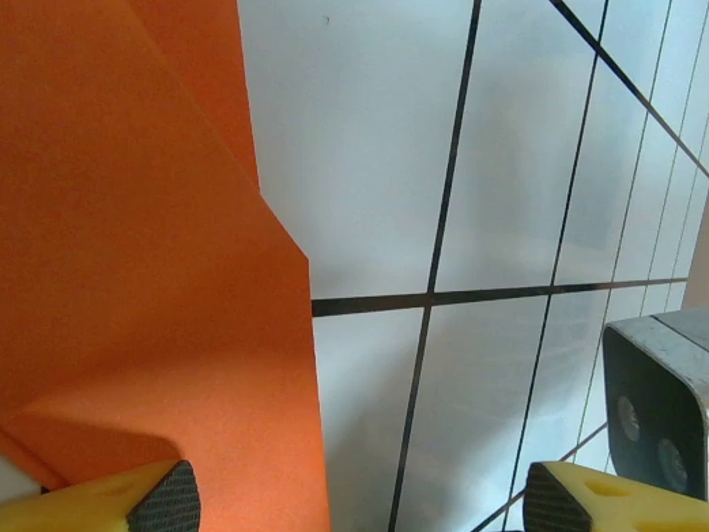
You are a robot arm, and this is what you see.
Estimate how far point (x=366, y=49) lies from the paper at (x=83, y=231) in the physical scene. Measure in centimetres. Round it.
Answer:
7 centimetres or so.
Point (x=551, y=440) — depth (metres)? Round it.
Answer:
It's roughly 0.28 metres from the lens.
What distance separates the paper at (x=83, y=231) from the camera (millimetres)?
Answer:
Roughly 75 millimetres.
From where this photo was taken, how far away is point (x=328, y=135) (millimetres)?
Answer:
Around 111 millimetres.
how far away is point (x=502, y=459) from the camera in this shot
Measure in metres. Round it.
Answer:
I'd estimate 0.23 metres.
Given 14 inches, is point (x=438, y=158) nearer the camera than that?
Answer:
yep
